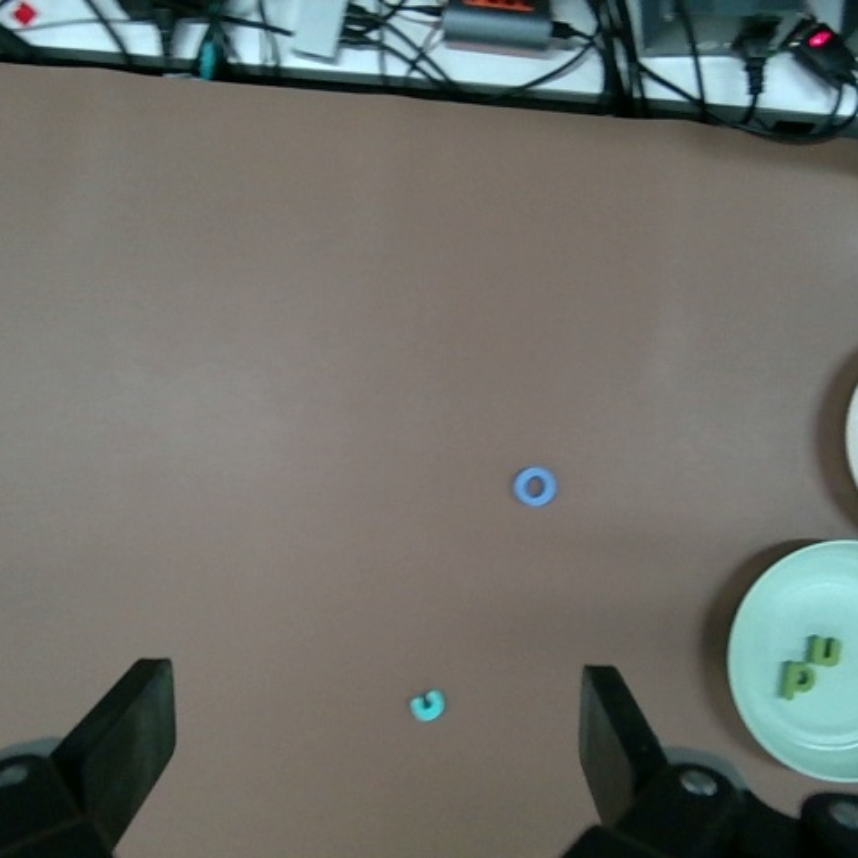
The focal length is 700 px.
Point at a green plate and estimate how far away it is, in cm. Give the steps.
Position in the image: (846, 608)
Opposite edges: (847, 540), (847, 782)
Size in pixels = 782 - 540 = 242 px
Physical size ≈ 19.9 cm
Distance = focal length × physical size / size in pixels = 700 × 19.9 / 242 = 57.6 cm
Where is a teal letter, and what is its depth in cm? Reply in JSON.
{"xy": [426, 708], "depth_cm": 58.2}
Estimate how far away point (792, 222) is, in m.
0.610
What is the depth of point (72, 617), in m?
0.582
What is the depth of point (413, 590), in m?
0.589
